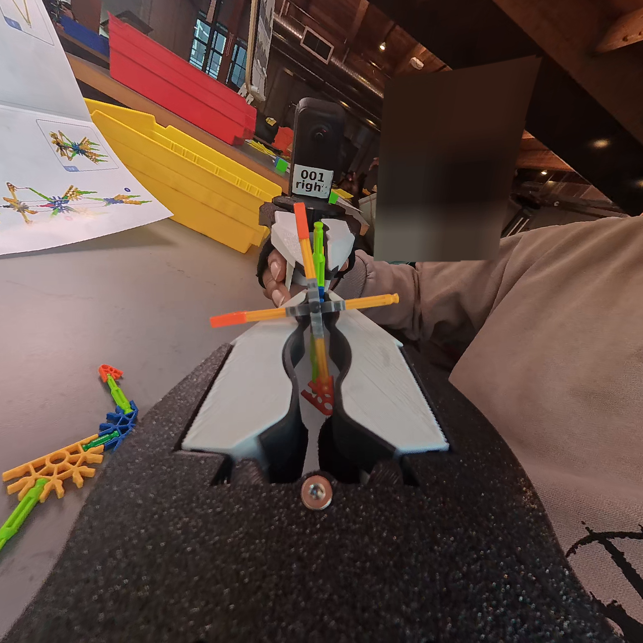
Q: How much distance separates the camera from pixel x=380, y=401?
A: around 76 mm
Q: What's the distance from my viewpoint to pixel x=634, y=109?
A: around 3116 mm
Q: Of pixel x=196, y=96 and pixel x=27, y=321, which one is farther from the camera?
A: pixel x=196, y=96
Q: Guess how far pixel x=450, y=295 is from the lens.
A: around 411 mm
Q: Tell me the distance from the camera to pixel x=222, y=44.
A: around 4328 mm
Q: So how far is pixel x=634, y=109 from pixel x=196, y=96?
A: around 5025 mm
